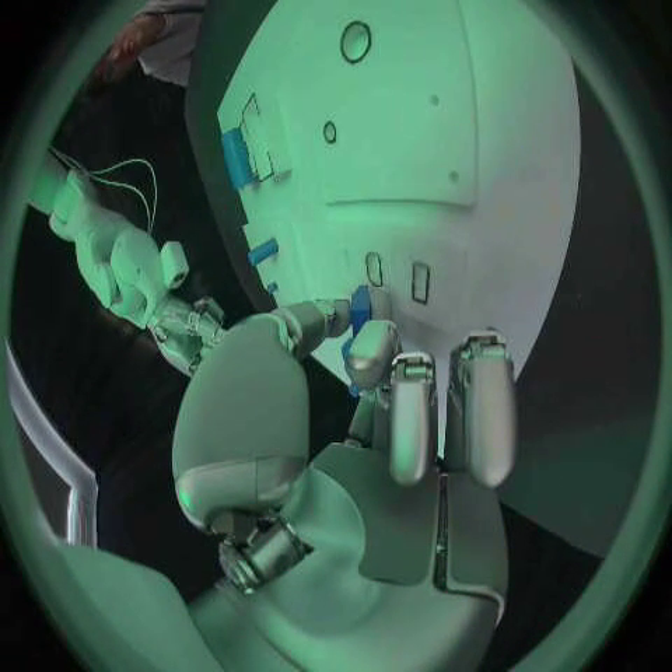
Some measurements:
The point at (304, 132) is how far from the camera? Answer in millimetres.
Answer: 118
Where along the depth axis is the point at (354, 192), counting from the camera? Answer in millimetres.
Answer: 121
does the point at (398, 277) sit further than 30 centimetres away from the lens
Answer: no
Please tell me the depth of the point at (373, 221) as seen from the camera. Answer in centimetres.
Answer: 12
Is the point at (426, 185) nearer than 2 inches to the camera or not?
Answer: no
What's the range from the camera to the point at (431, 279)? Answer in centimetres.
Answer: 12
